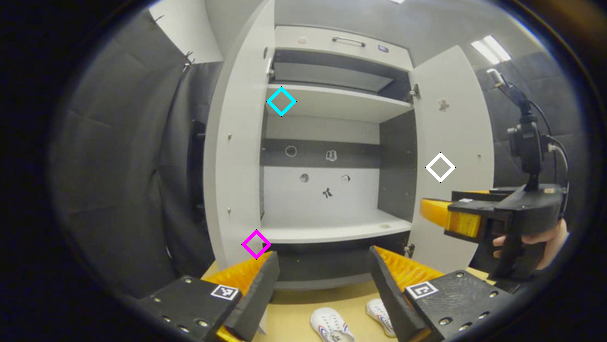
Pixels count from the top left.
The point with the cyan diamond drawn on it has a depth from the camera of 22.2 inches.
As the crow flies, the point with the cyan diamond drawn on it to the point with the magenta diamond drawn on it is 19.8 inches.
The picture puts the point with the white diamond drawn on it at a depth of 14.9 inches.
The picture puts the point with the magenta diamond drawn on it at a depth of 14.4 inches.
